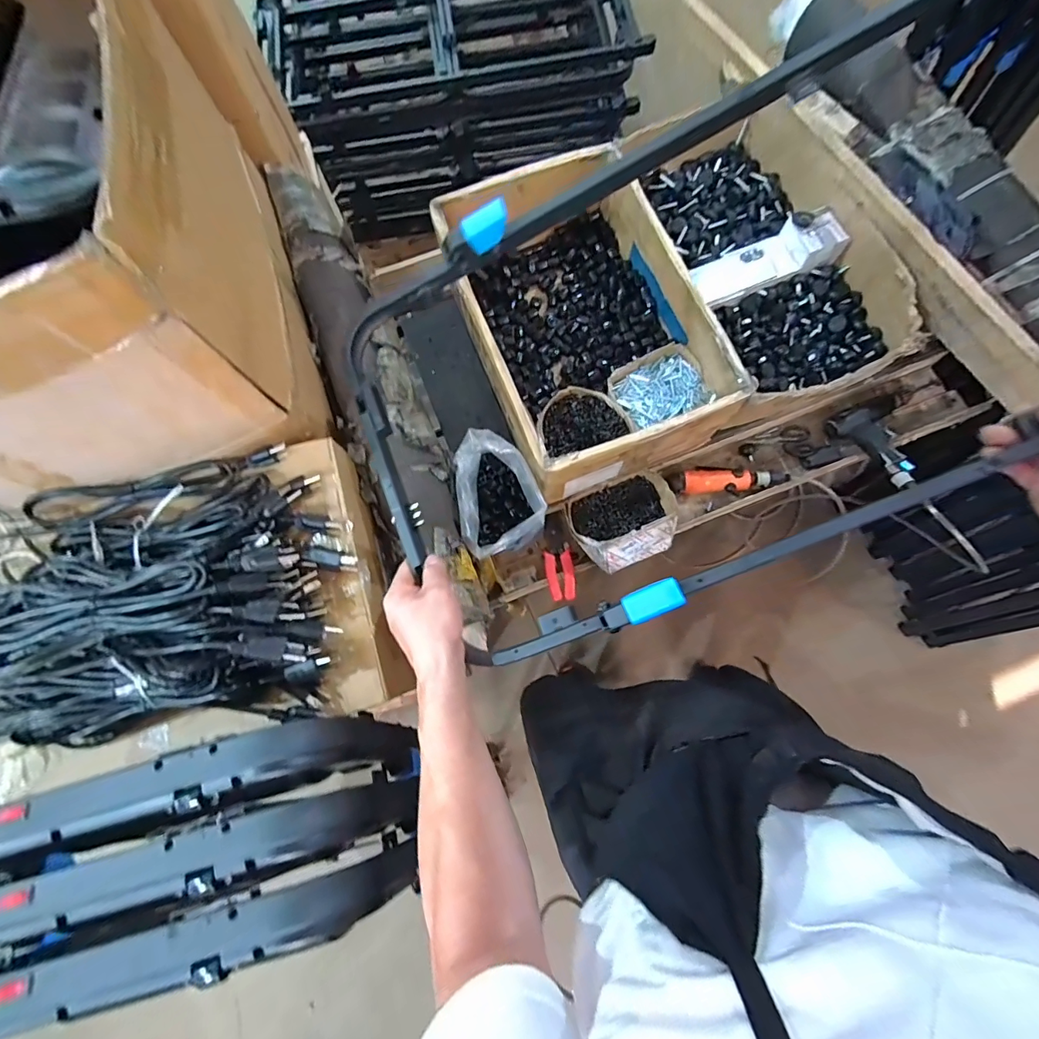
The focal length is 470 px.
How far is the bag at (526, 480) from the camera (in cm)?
74.5
